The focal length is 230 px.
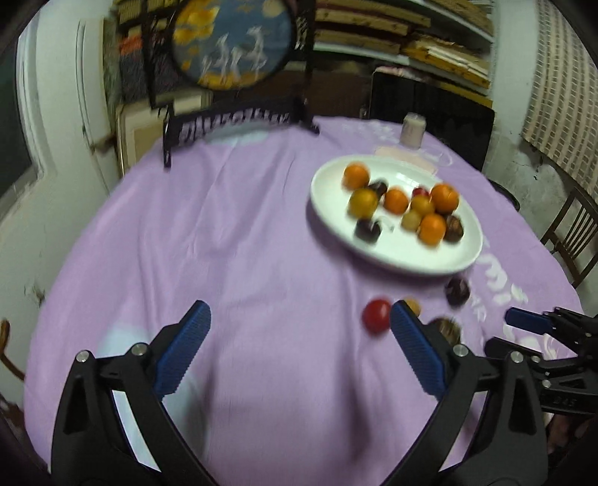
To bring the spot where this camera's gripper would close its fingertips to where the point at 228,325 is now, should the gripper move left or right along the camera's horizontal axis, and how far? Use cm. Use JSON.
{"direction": "left", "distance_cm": 6.1}

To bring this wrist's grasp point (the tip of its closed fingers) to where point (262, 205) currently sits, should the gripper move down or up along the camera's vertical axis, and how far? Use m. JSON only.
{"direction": "up", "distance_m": 0.077}

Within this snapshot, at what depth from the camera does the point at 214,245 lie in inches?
9.91

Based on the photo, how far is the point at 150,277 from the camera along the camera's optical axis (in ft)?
0.694

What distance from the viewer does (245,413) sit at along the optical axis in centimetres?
13.0

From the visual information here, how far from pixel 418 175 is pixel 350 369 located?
13.48 inches

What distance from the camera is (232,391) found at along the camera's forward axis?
140 mm

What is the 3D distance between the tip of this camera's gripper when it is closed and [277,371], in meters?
0.077

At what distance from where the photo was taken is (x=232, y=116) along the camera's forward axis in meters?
0.488

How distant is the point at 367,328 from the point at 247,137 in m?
0.508

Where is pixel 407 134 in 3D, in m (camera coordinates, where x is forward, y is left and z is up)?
(0.531, -0.295, 0.279)

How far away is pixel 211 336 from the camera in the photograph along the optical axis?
17.2cm

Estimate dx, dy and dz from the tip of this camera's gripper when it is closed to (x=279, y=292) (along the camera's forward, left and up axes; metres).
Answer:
(0.083, 0.019, -0.018)

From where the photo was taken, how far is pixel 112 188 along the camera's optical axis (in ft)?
3.509

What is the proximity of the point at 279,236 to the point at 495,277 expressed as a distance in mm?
303

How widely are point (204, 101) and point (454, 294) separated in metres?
1.301

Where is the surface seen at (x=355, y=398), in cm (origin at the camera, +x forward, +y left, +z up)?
(14.2, -4.4, -12.5)

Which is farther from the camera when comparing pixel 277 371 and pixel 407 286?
pixel 407 286

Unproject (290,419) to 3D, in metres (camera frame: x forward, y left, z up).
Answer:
(0.129, 0.006, -0.133)

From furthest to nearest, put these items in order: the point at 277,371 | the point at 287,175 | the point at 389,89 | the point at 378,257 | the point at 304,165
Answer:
the point at 389,89
the point at 304,165
the point at 287,175
the point at 378,257
the point at 277,371

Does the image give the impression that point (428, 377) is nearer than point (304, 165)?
Yes

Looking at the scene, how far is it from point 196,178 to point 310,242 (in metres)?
0.249

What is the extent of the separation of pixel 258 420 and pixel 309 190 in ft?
0.992

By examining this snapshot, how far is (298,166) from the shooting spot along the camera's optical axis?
1.304ft

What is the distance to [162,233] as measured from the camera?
26.3 centimetres

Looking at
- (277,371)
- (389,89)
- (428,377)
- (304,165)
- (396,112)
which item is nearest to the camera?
(428,377)

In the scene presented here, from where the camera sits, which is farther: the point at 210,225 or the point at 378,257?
the point at 210,225
